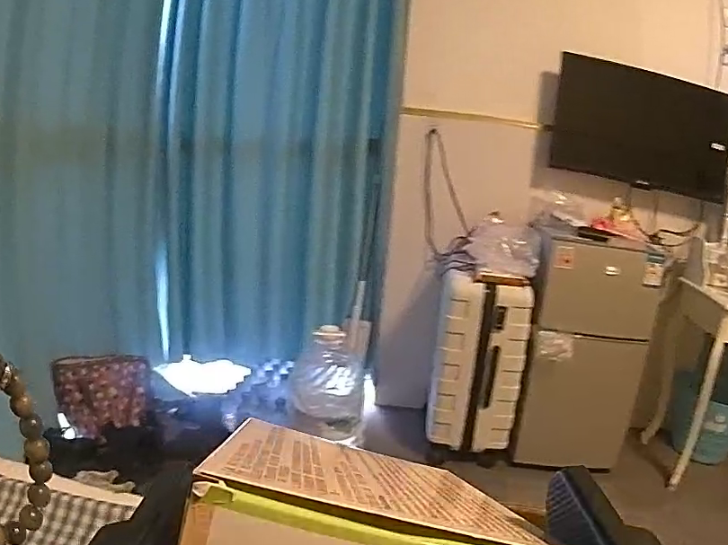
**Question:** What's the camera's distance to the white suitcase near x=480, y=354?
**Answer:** 172.3 centimetres from the camera.

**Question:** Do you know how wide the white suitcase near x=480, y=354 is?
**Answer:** I'd put it at 28.9 centimetres.

